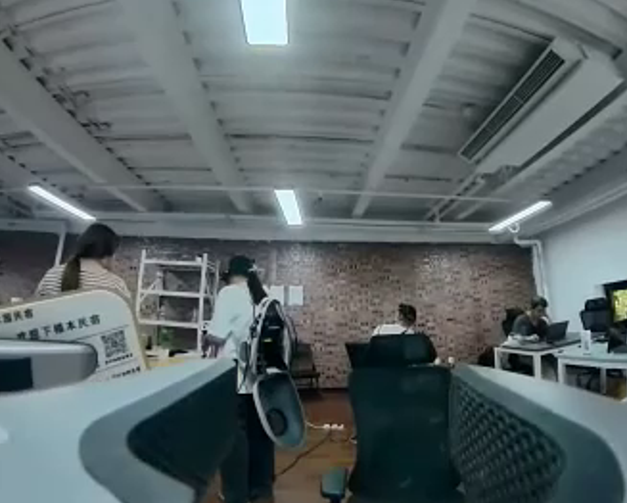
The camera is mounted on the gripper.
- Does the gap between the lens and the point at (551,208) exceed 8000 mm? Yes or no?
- no
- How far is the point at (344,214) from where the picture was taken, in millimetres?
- 4515 mm
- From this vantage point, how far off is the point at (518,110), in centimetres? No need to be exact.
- 166 cm
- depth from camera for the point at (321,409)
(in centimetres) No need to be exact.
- 329 cm
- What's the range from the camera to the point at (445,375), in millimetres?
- 1200 mm
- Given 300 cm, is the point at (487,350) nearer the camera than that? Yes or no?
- no
